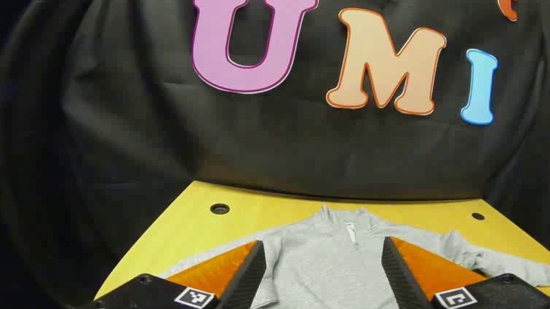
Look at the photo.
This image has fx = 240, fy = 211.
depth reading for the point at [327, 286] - 35.8 cm
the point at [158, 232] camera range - 46.4 cm
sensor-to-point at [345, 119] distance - 56.6 cm
